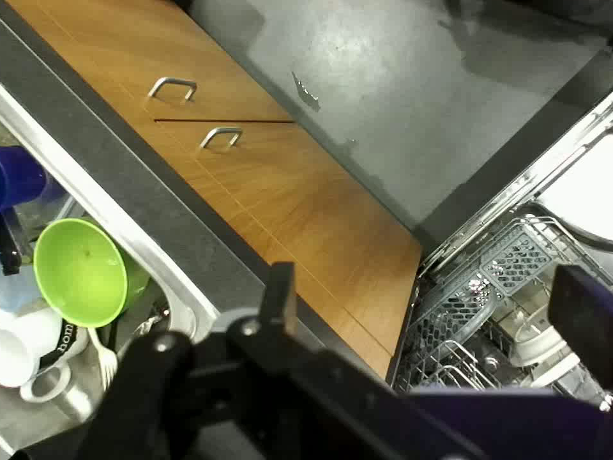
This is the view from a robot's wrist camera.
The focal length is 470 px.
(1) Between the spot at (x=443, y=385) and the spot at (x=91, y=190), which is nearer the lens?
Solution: the spot at (x=91, y=190)
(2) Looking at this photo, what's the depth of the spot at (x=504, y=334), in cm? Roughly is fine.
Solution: ~101 centimeters
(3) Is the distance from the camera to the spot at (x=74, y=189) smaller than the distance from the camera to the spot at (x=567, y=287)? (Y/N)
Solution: N
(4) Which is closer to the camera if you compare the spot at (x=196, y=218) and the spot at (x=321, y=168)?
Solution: the spot at (x=196, y=218)
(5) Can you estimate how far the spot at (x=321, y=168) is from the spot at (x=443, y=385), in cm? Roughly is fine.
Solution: ~61 centimeters
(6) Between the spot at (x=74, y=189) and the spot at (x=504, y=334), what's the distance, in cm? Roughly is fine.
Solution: ~88 centimeters
